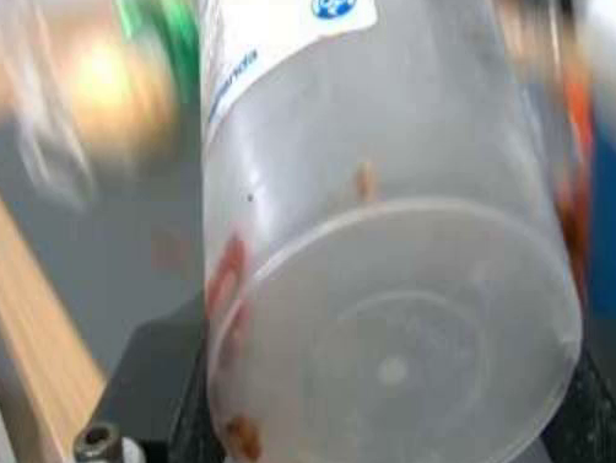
* **nearer item, point 53,344 vs the cup at 376,216:** the cup at 376,216
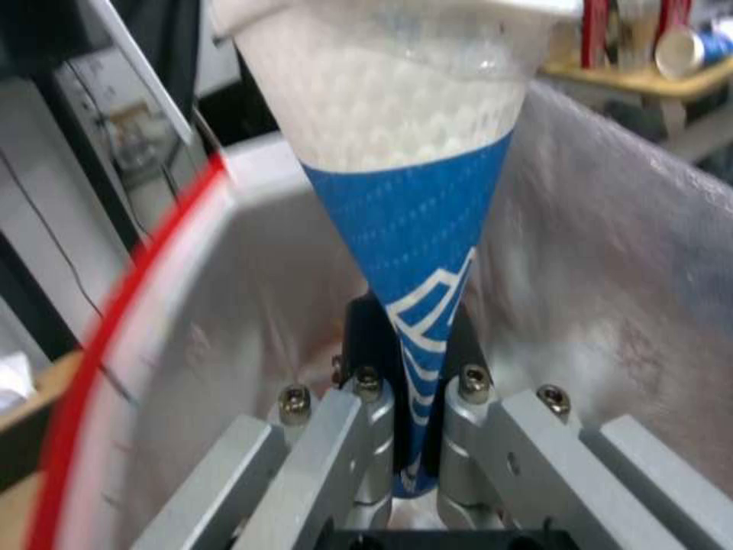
* **nearer item, point 99,398 vs point 132,48:** point 99,398
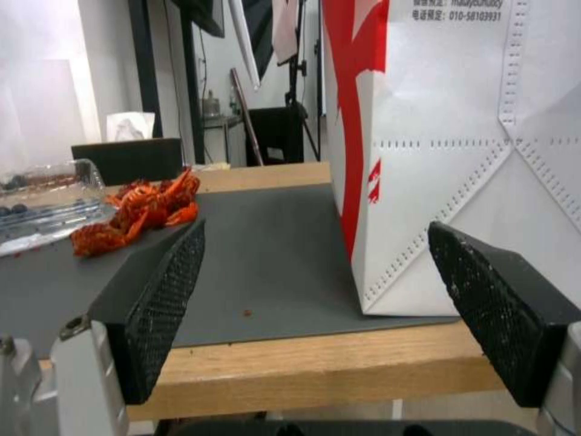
* **nearer item, the bag at 460,152 vs point 270,87:** the bag at 460,152
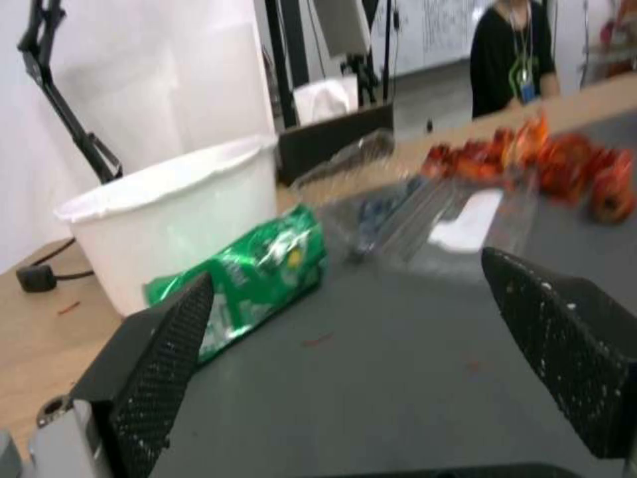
* **nearer item, the bowl at 178,200 vs point 265,452:** point 265,452
